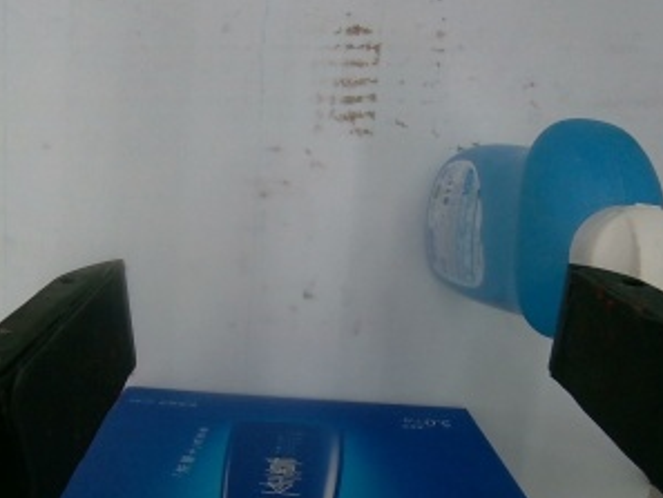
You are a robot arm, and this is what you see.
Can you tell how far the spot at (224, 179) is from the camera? Around 32 cm.
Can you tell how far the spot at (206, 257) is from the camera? Around 32 cm.
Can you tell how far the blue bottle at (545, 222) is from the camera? Around 17 cm.
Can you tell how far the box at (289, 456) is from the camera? Around 26 cm.
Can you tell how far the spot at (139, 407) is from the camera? Around 30 cm.
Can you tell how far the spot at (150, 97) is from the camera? Around 31 cm.
